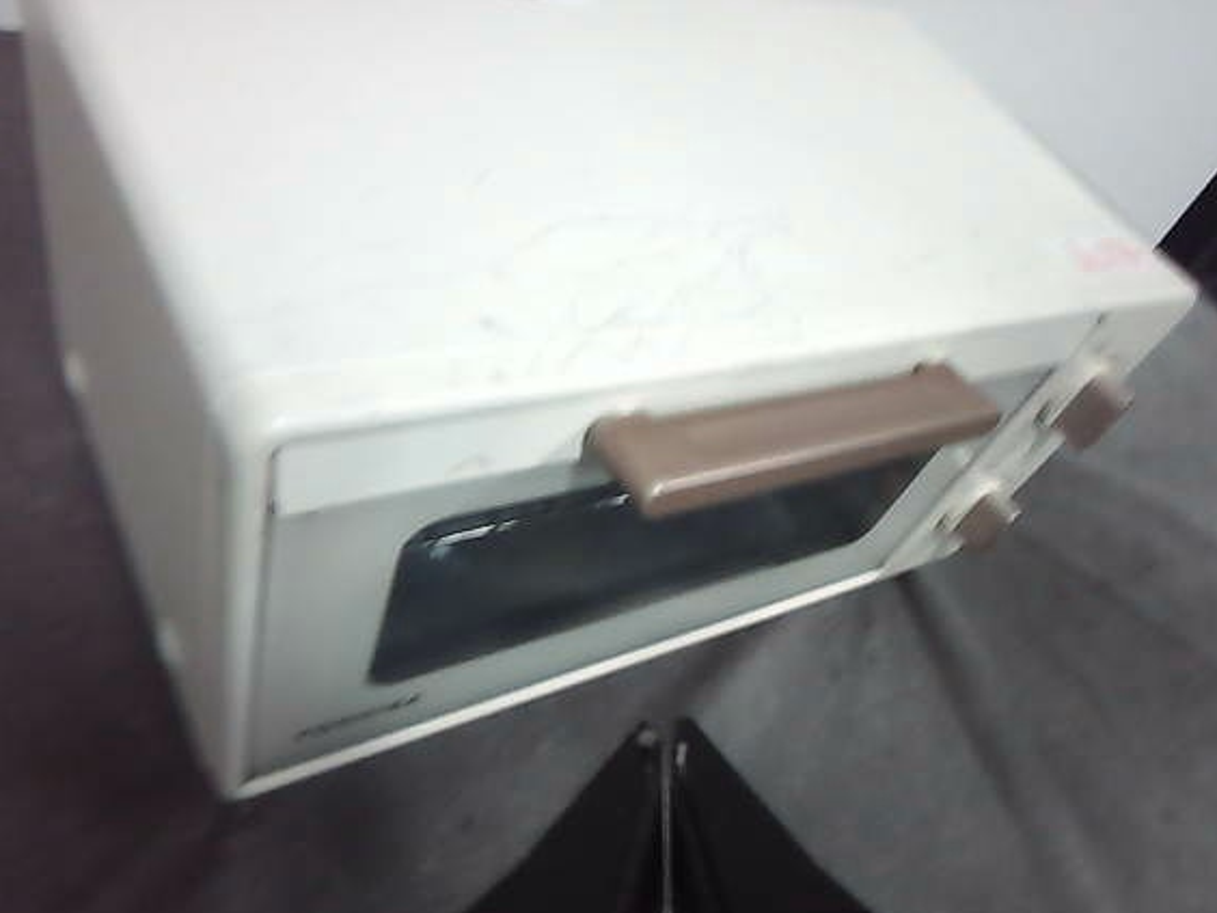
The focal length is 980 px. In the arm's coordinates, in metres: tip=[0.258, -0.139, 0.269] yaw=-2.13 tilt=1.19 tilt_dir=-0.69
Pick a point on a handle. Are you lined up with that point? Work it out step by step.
Handle: at (682, 460)
Where the gripper would land, going straight down: below the picture
Gap right in the picture ~ 0.018 m
Gap up in the picture ~ 0.114 m
Picture right, in the arm's axes = (cos(yaw), sin(yaw)) = (cos(-2.13), sin(-2.13)) = (-0.531, -0.848)
Picture up, in the arm's axes = (-sin(yaw), cos(yaw)) = (0.848, -0.531)
Move = gap right * picture right + gap up * picture up = 0.018 * (-0.531, -0.848) + 0.114 * (0.848, -0.531) = (0.087, -0.076) m
Target = tip + move = (0.258, -0.139) + (0.087, -0.076) = (0.345, -0.215) m
Length of the move = sqrt(0.087**2 + (-0.076)**2) = 0.116 m
Lined up (within 0.02 m)? 0.116 >= 0.02, so no
